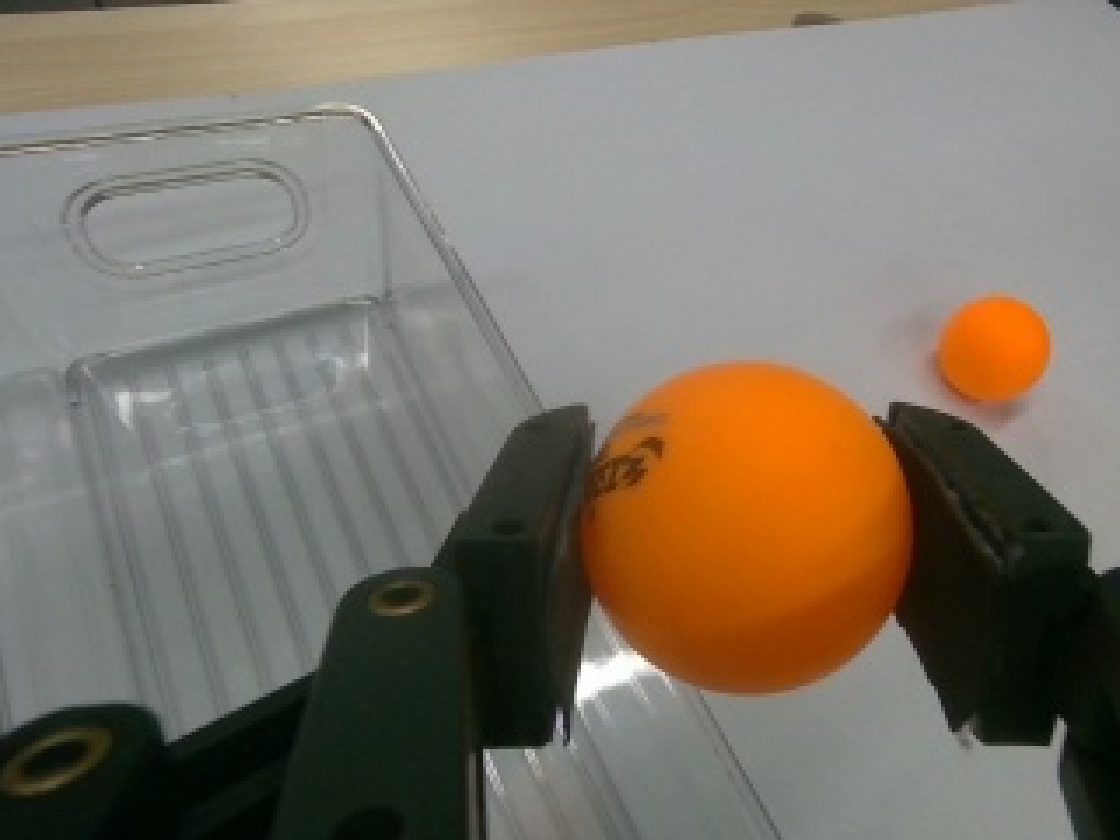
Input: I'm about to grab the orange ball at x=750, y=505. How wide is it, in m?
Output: To fit around the orange ball at x=750, y=505, the fingers should spread 0.034m.
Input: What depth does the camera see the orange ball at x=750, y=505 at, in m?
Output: The range from the camera to the orange ball at x=750, y=505 is 0.068m.
